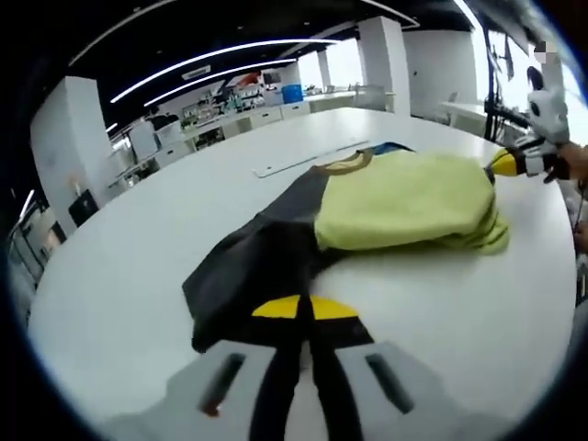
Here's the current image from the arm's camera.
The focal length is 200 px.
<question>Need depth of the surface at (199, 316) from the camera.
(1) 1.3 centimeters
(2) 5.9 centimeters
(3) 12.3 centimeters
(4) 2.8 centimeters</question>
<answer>3</answer>
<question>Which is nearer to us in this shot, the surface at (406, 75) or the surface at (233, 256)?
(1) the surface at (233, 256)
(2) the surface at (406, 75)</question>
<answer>1</answer>
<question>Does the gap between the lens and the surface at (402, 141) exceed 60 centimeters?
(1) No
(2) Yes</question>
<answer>1</answer>
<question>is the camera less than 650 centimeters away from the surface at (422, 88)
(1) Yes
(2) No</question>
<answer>1</answer>
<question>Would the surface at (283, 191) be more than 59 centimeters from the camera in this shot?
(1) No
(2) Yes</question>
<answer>1</answer>
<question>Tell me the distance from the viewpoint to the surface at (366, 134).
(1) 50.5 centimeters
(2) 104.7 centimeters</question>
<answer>1</answer>
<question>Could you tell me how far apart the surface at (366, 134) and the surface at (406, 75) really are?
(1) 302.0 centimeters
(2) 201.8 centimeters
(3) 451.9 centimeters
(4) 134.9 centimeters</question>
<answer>3</answer>
